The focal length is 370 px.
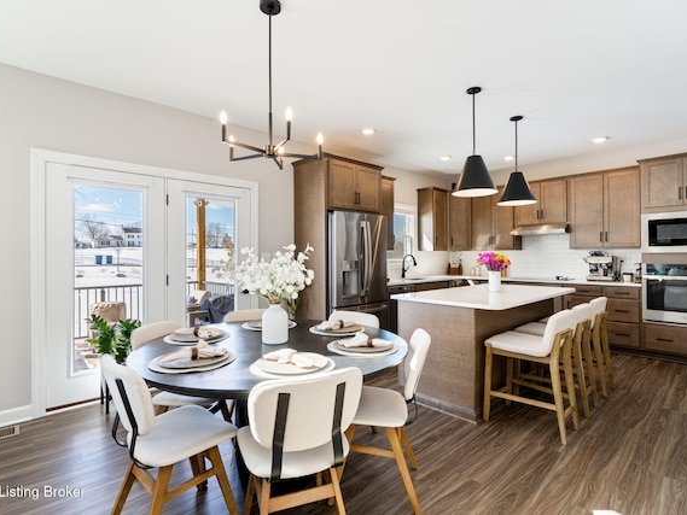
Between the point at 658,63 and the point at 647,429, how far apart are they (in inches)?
110

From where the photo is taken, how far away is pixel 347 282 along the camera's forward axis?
450 centimetres

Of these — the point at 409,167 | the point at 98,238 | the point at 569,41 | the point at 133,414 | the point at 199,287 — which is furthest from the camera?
the point at 409,167

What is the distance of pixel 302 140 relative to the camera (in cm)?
478

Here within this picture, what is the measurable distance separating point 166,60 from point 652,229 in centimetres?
559

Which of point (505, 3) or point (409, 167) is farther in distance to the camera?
point (409, 167)

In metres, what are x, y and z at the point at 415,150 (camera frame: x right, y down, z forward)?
(1.02, -1.52, 5.28)

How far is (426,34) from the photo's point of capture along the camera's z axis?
8.26 ft

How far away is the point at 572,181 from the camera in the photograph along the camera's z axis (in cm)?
555

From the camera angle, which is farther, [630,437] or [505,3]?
[630,437]

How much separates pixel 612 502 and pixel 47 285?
13.5 feet

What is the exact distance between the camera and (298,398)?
1.38 metres

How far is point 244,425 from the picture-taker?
2.05 m

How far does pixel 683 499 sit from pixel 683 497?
0.08 ft

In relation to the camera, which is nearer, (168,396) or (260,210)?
(168,396)

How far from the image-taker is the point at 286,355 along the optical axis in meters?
1.77

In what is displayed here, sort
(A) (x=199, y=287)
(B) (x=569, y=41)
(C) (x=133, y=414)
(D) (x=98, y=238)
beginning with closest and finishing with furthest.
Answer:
(C) (x=133, y=414) → (B) (x=569, y=41) → (D) (x=98, y=238) → (A) (x=199, y=287)

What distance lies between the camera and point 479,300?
10.2ft

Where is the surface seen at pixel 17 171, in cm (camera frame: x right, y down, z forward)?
(-256, -67, 286)

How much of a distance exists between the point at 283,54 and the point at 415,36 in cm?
96

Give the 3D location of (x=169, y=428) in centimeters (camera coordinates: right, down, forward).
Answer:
(-84, 83, 178)

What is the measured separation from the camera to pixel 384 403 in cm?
209

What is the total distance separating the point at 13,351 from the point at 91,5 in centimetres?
258
